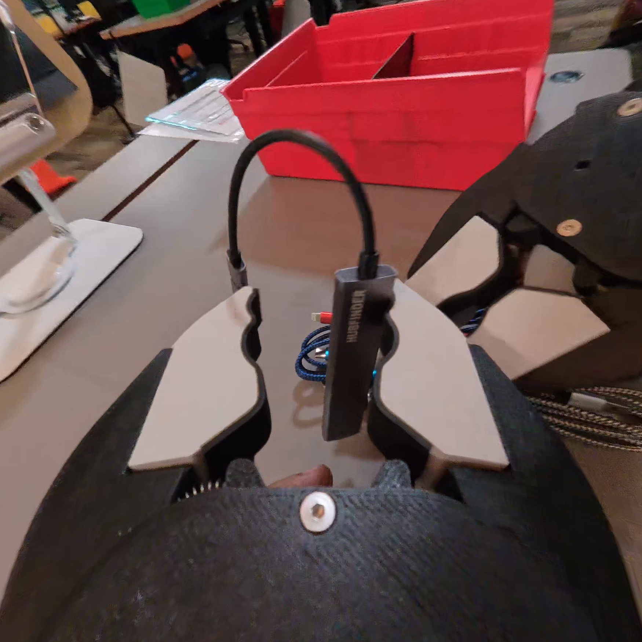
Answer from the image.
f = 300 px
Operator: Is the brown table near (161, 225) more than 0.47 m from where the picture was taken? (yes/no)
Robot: No.
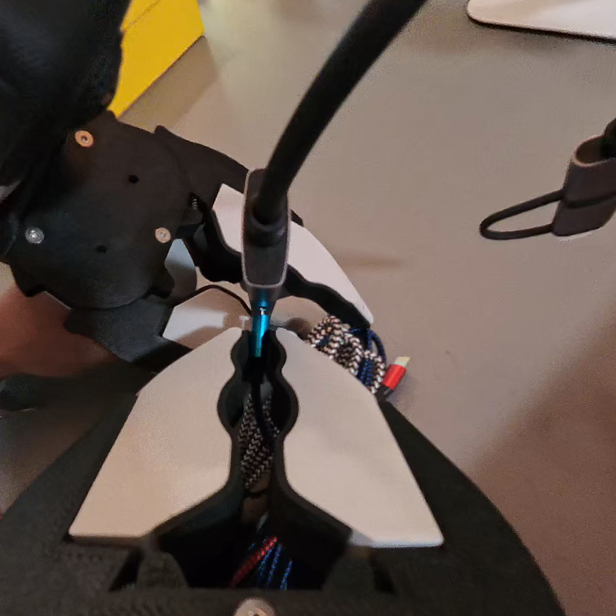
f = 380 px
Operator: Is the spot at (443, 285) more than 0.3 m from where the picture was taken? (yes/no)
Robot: No.
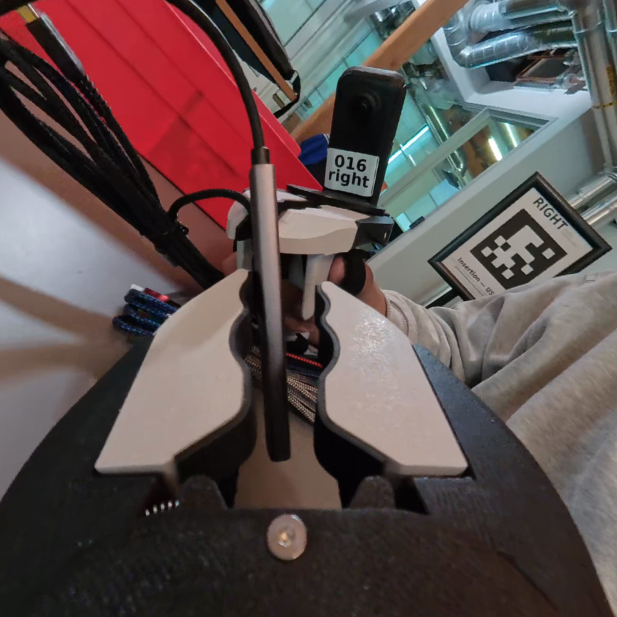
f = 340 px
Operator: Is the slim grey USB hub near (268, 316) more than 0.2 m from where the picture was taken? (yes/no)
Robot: No.
